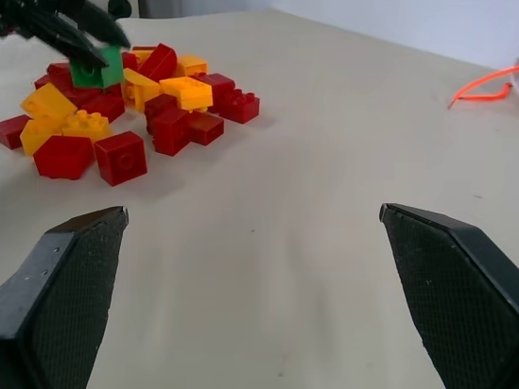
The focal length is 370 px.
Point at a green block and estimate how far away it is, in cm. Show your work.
Pixel: (85, 77)
Edges: (71, 79), (122, 62)
Apparent span = √((122 − 71)² + (79 − 62)²) = 54 px
Physical span ≈ 4.8 cm
Distance = focal length × physical span ÷ apparent span = 370 × 4.8 ÷ 54 = 32.9 cm
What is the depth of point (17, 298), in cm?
6.1
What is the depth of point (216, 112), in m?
0.379
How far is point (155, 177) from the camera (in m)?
0.293
